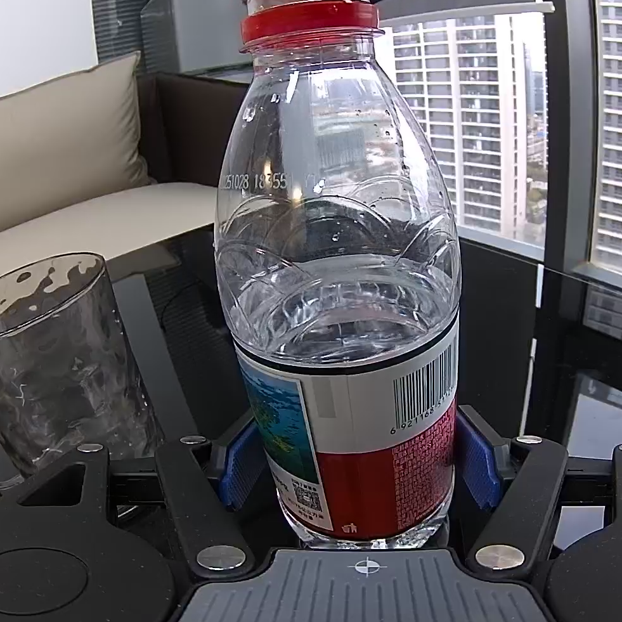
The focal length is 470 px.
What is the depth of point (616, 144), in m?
1.06
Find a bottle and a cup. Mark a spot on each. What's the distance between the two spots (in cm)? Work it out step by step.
Bottle: at (340, 276), depth ≈ 9.9 cm
Cup: at (37, 348), depth ≈ 13.6 cm
Difference in the image plane ≈ 11.4 cm
Depth difference = 13.6 − 9.9 = 3.7 cm
Straight-line distance = √(difference in the image plane² + depth difference²) = √(11.4² + 3.7²) = 12.0 cm
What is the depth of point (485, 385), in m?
0.26
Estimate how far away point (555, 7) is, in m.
0.89
